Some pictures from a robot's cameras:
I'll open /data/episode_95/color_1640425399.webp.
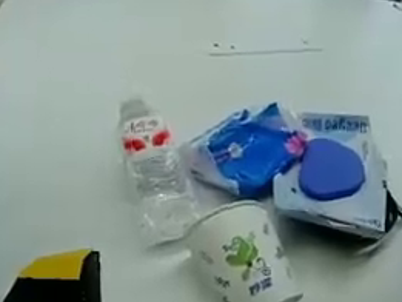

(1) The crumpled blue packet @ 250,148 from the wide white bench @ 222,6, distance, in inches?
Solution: 23.7 inches
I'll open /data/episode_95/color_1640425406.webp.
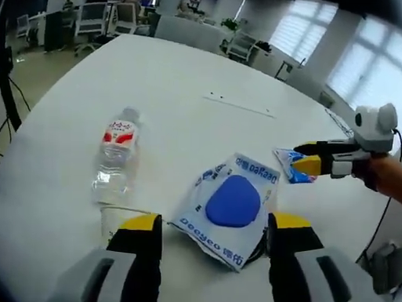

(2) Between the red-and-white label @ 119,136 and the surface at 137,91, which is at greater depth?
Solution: The surface at 137,91
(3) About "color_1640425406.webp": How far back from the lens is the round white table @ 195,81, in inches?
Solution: 20.6 inches
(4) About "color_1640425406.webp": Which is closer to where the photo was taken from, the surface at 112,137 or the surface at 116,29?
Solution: The surface at 112,137
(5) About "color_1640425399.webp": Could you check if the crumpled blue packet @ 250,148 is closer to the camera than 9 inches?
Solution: No
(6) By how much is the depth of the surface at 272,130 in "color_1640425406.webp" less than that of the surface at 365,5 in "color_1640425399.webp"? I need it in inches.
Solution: 27.6 inches
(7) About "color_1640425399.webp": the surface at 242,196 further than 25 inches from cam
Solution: No
